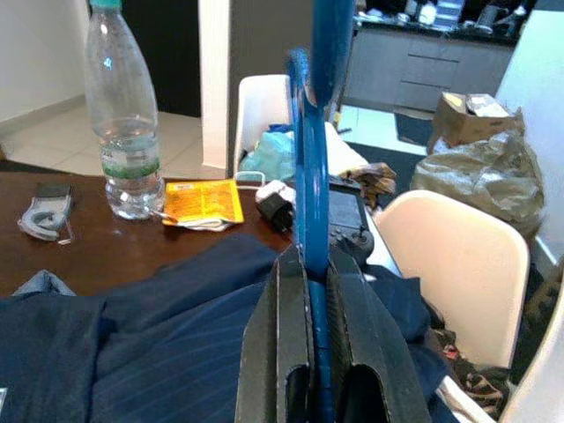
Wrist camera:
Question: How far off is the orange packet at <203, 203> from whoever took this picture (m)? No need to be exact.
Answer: 0.56 m

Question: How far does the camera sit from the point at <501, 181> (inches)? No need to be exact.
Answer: 54 in

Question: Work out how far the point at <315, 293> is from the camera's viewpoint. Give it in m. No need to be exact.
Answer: 0.09 m

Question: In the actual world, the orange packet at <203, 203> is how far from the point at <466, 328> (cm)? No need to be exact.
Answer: 49 cm

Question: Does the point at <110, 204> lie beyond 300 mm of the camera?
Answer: Yes

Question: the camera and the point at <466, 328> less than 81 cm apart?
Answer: Yes

